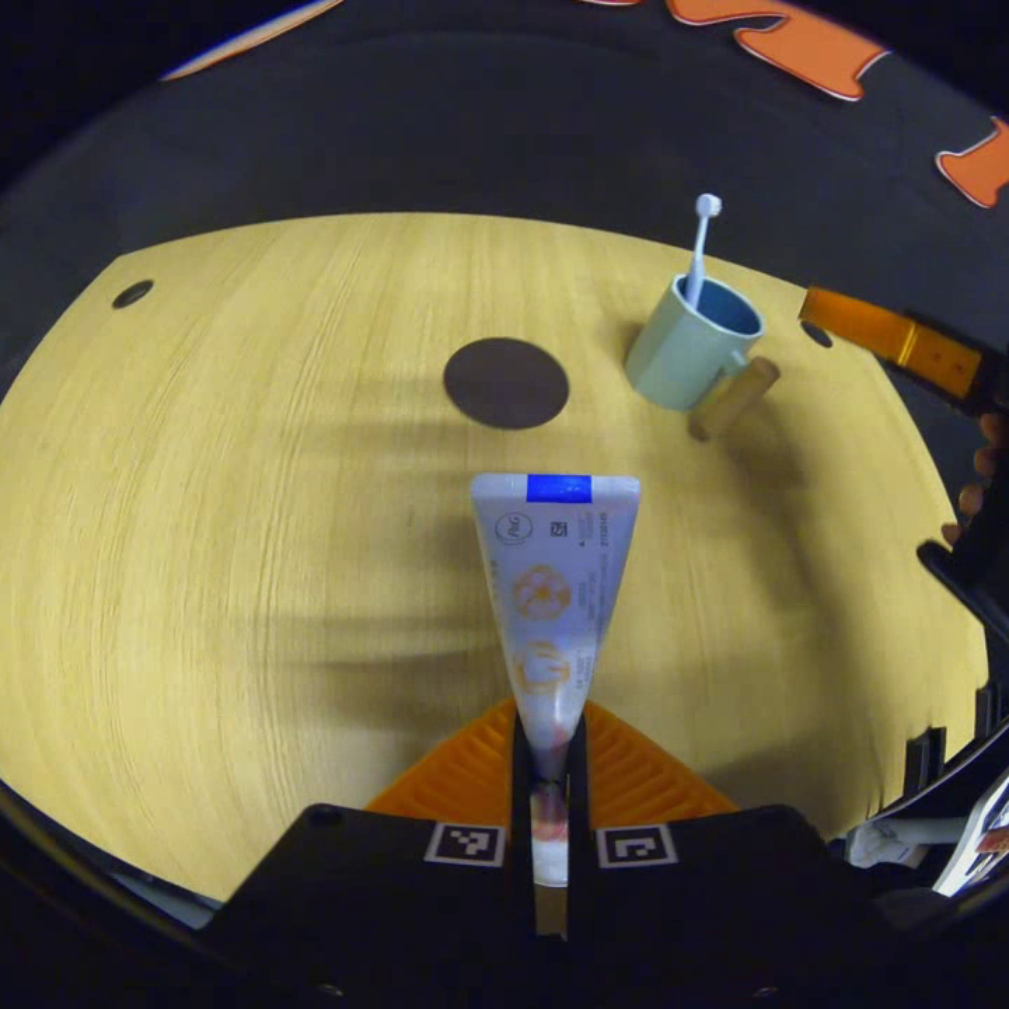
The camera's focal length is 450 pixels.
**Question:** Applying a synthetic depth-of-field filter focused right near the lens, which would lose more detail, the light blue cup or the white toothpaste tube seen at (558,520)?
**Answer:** The light blue cup.

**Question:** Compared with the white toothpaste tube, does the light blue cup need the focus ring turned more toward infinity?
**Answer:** Yes.

